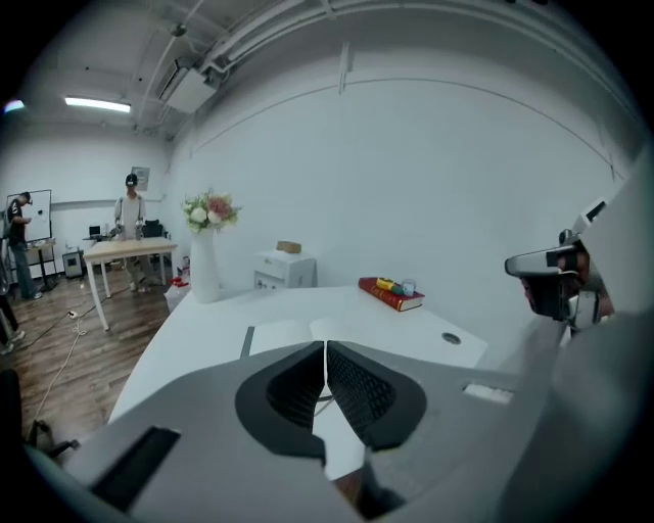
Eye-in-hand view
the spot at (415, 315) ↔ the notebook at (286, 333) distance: 0.488 meters
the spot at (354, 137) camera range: 0.835 meters
